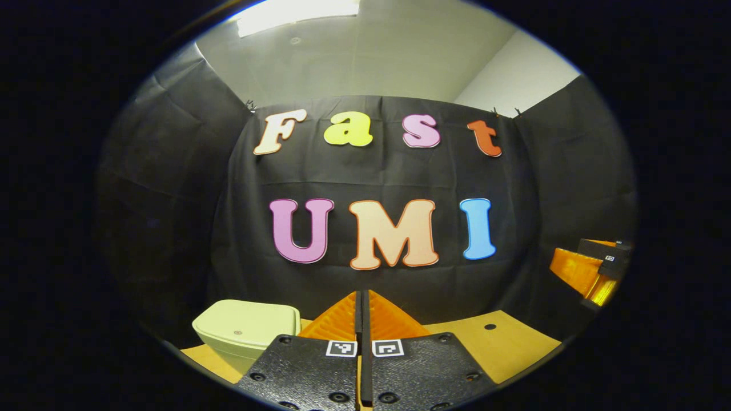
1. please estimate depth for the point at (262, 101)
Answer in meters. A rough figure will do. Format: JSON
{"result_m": 1.82}
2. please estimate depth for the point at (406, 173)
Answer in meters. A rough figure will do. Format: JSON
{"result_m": 0.73}
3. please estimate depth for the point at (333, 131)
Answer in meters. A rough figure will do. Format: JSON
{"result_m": 0.79}
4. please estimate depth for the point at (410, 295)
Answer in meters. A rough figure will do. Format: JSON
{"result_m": 0.65}
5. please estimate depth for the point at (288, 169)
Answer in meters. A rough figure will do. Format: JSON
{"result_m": 0.75}
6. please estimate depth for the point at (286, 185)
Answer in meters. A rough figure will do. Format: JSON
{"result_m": 0.74}
